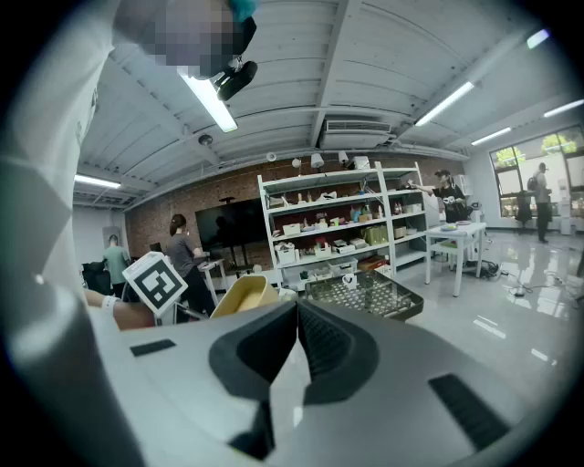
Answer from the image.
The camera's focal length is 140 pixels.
Operator: How far away does pixel 286,170 sit from the point where this was shot (feet)?
Robot: 8.5 feet
Operator: How much distance separates the camera from pixel 174,199 (feet)?
Robot: 8.4 feet
Operator: Tell me: pixel 259,198 or pixel 182,200, which is nearer the camera?
Robot: Pixel 259,198
Operator: Distance of pixel 187,200 from the lens (feet)?
Robot: 8.4 feet
